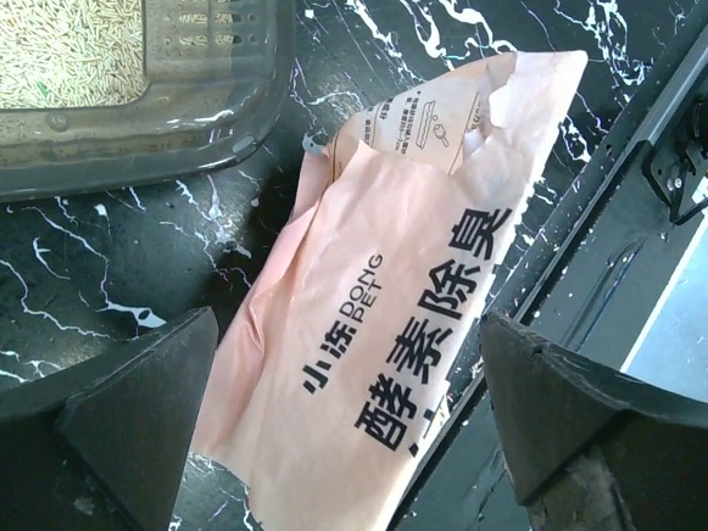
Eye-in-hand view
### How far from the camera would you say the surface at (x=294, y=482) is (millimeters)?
189 mm.

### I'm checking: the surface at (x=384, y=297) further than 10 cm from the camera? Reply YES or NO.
YES

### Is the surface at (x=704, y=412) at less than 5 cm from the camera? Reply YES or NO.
NO

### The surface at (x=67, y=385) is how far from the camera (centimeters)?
About 8.4 cm from the camera.

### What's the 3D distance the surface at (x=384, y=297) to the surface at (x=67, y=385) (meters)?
I'd say 0.148 m.

